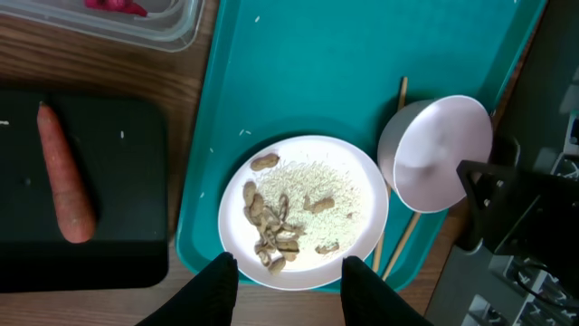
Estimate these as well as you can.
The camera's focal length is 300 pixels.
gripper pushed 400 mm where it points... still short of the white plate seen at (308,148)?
no

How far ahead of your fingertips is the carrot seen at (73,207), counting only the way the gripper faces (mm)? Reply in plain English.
The forward offset of the carrot from the gripper's fingertips along the tool axis is 146 mm.

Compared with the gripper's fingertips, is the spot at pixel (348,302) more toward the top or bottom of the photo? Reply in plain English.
The spot at pixel (348,302) is nearer the bottom of the photo than the gripper's fingertips.

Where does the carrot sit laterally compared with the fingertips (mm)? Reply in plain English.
In the left-right direction, the carrot is displaced from the claw by 194 mm left.

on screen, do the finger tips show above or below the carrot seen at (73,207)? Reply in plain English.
The finger tips appear below the carrot seen at (73,207) in the frame.

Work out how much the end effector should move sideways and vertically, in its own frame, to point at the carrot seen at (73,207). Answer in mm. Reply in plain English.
To line the gripper up with the carrot seen at (73,207) in its own frame, it should move 194 mm left and 79 mm down.

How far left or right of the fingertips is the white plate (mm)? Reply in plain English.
Lining my fingers up with the white plate takes a sideways move of 20 mm right.

